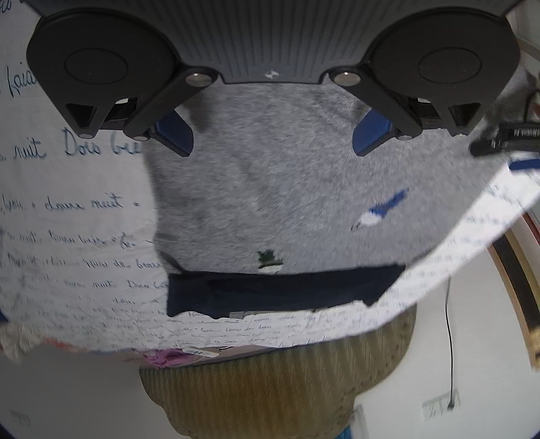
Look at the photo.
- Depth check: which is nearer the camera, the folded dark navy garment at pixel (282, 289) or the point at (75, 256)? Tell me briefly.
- The point at (75, 256), it seems.
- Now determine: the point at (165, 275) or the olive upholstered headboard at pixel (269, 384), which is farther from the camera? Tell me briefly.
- the olive upholstered headboard at pixel (269, 384)
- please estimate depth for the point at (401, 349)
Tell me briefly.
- 88.3cm or so.
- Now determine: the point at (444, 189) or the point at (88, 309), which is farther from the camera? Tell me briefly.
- The point at (88, 309) sits farther back.
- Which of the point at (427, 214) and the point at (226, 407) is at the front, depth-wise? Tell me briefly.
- The point at (427, 214) is the nearer one.
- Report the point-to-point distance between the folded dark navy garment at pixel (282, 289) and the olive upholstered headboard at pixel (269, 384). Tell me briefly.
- Somewhere around 108.7cm.
